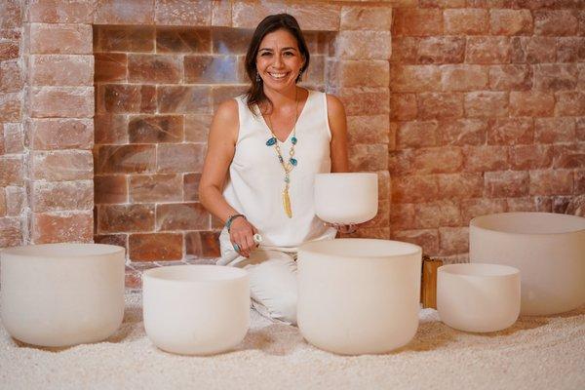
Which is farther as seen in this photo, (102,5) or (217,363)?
(102,5)

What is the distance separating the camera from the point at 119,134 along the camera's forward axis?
3770 mm

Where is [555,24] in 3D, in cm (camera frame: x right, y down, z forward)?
(136, -88, 431)

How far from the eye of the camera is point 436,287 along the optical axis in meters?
3.04

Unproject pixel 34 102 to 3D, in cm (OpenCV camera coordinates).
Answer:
(-106, -38, 343)

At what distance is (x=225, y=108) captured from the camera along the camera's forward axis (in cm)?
322

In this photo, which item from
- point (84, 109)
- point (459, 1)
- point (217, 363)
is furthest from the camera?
point (459, 1)

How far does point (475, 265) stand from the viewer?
291 centimetres

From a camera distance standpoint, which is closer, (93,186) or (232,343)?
(232,343)

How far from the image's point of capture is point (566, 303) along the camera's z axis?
297 centimetres

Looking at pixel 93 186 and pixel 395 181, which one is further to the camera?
pixel 395 181

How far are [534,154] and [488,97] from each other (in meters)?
0.41

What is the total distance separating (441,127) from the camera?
421 centimetres

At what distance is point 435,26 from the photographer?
412 centimetres

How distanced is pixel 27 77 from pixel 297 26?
1183mm

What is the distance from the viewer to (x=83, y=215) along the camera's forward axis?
11.6 feet

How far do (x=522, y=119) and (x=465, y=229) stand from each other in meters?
0.65

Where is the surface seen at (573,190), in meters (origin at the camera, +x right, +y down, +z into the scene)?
(1.51, -0.02, 4.47)

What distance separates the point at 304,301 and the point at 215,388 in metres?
0.43

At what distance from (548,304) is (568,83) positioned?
6.02 ft

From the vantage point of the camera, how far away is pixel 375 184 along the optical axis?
2893mm

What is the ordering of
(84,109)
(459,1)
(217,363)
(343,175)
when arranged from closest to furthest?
(217,363)
(343,175)
(84,109)
(459,1)

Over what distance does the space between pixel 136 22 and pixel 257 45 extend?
65 centimetres
